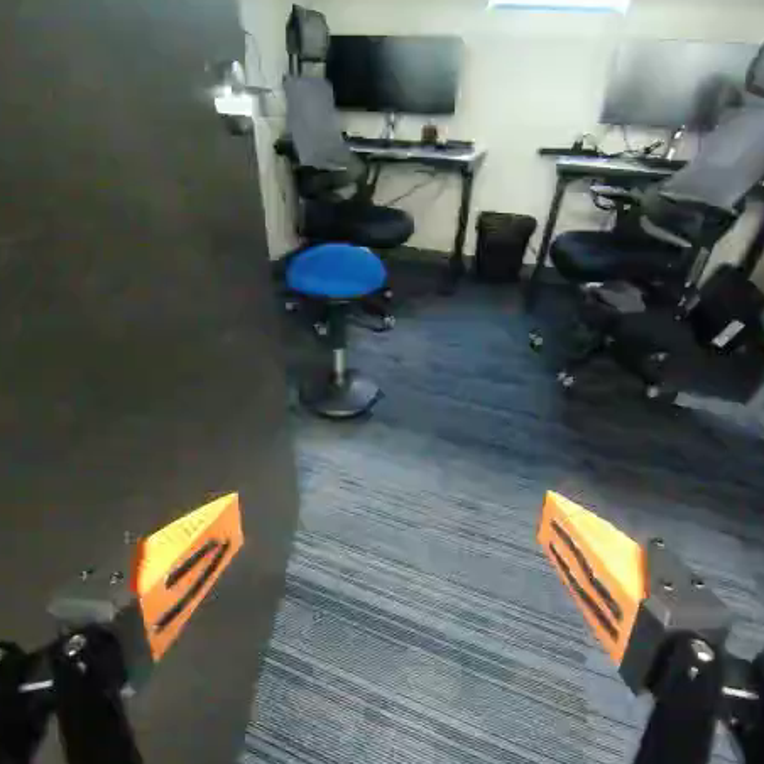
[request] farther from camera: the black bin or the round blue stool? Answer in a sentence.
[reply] I'd go with the black bin.
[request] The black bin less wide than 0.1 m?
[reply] Nope.
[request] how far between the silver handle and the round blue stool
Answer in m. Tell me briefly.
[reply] Around 0.71 m.
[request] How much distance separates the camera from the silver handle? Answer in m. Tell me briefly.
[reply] Approximately 0.53 m.
